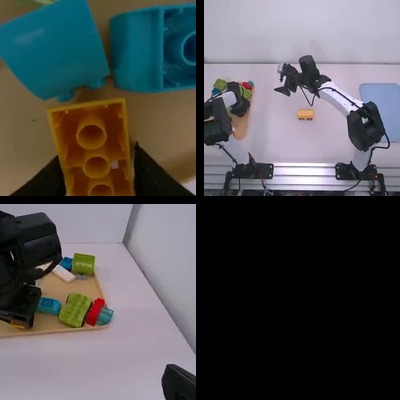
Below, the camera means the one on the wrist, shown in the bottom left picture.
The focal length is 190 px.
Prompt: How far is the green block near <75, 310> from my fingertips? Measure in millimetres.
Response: 342 mm

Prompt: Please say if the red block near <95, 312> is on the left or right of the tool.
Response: Right

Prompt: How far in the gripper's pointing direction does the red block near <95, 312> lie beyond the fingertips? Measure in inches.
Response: 12.1 in

